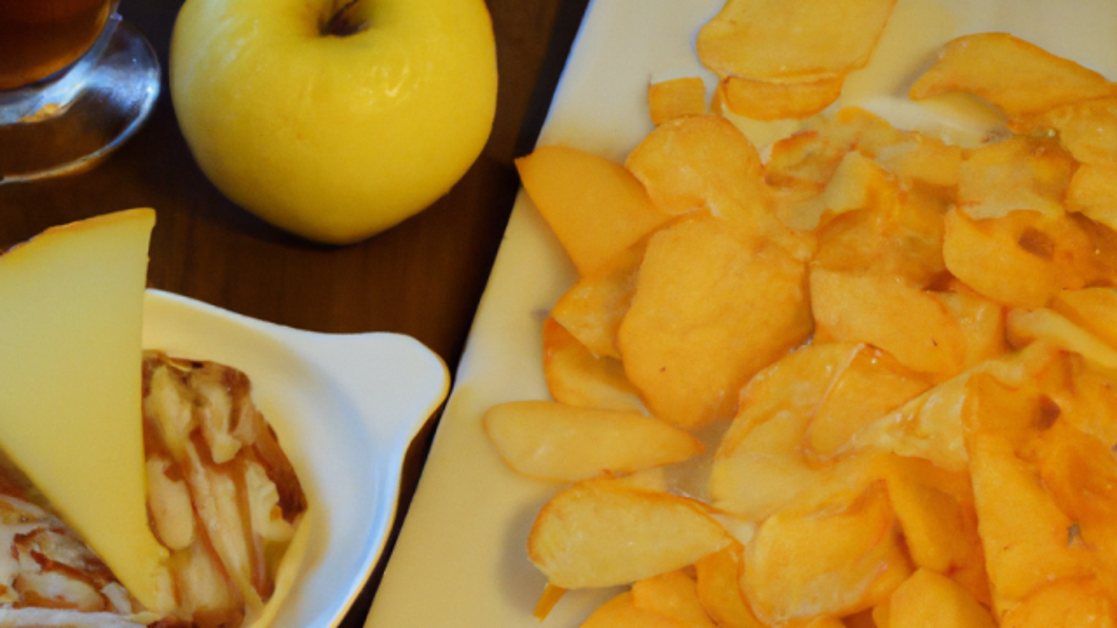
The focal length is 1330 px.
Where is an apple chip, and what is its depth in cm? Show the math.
Pixel: (582, 440)
Edge pixels: (486, 431), (702, 449)
Size in the image = √((702 - 486)² + (449 - 431)²) = 217 px
Physical size ≈ 5.0 cm
Distance from the camera = focal length × physical size / size in the image = 1330 × 5.0 / 217 = 30.6 cm
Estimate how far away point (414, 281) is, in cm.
33.0
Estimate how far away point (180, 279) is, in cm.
32.2
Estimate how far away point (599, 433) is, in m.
0.31
